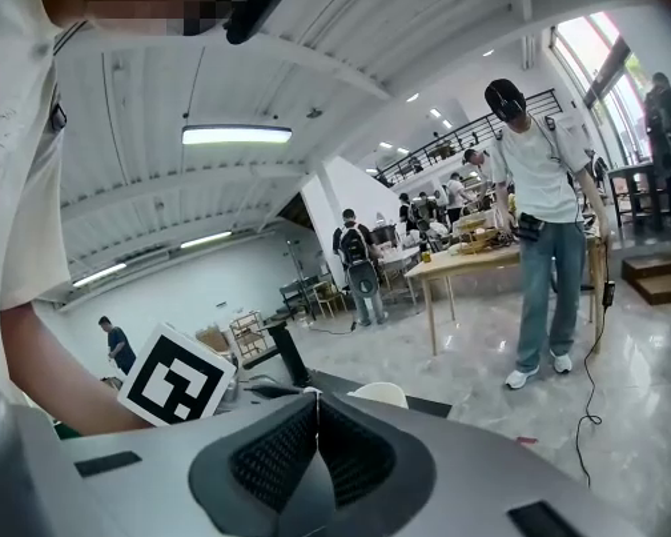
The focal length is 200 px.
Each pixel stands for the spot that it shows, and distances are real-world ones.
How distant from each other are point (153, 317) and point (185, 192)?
320.8 cm

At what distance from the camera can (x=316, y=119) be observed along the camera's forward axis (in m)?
2.481

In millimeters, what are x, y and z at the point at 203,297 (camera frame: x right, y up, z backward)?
(-3268, -671, -4331)

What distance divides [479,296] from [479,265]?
57.36 inches

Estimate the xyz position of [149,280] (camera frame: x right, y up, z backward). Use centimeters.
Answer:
(-441.4, -17.4, -368.6)

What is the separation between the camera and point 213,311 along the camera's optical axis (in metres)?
4.406

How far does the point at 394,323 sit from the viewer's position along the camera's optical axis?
257.5cm

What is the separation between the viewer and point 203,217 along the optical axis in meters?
3.712

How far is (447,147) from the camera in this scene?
624.8cm

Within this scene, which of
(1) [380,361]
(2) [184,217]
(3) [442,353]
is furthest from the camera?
(2) [184,217]

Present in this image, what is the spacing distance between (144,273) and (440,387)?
583.9 cm

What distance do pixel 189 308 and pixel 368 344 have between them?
14.302 feet

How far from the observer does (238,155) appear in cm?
251.4

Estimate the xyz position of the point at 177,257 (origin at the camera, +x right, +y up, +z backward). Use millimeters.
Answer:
(-3792, 346, -4067)

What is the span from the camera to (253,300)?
4901 millimetres

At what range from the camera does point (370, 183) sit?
504.6 cm

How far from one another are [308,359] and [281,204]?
3258mm

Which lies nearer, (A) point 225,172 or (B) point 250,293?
(A) point 225,172

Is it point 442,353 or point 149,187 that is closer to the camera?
point 442,353

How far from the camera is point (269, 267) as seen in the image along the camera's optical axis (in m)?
5.135

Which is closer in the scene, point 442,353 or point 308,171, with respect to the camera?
point 442,353

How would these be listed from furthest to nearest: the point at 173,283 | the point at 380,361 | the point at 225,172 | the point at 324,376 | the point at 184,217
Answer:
1. the point at 173,283
2. the point at 184,217
3. the point at 225,172
4. the point at 380,361
5. the point at 324,376

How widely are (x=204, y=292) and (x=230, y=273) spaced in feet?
2.699
